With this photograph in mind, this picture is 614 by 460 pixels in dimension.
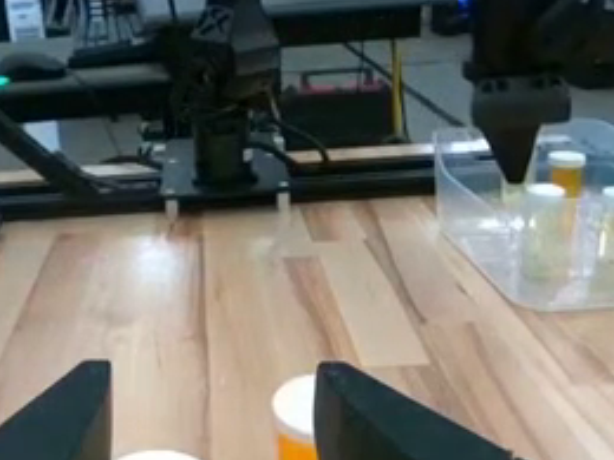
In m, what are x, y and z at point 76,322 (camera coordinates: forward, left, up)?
(0.521, 0.162, -0.065)

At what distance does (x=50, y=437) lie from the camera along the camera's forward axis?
0.07 metres

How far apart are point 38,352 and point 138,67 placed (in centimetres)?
70.8

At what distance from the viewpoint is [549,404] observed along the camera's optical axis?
43.5 cm

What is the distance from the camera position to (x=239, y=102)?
0.73 meters

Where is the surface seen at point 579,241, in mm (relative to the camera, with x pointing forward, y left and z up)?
(529, -168, -8)

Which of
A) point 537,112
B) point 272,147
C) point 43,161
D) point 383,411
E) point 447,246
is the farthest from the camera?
point 272,147

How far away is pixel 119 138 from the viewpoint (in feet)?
3.62

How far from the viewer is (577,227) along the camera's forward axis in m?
0.53

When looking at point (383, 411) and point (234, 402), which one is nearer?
point (383, 411)

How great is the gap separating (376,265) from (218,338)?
0.16 meters

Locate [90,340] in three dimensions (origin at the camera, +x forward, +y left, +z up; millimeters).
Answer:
(496, 144, -74)

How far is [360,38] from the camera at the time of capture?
1220mm

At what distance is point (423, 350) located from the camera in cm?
48.8

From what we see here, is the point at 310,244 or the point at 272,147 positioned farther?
the point at 272,147

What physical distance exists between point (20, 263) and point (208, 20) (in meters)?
0.27

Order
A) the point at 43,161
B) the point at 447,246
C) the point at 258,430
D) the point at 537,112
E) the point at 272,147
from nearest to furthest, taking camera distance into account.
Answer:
the point at 258,430 < the point at 537,112 < the point at 447,246 < the point at 43,161 < the point at 272,147

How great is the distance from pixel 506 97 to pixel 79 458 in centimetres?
48.1

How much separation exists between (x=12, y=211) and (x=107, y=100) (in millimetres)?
413

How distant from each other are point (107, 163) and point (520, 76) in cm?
46.0

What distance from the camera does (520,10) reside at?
523 millimetres

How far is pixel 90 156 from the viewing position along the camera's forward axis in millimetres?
975

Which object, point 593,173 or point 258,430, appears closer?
point 258,430
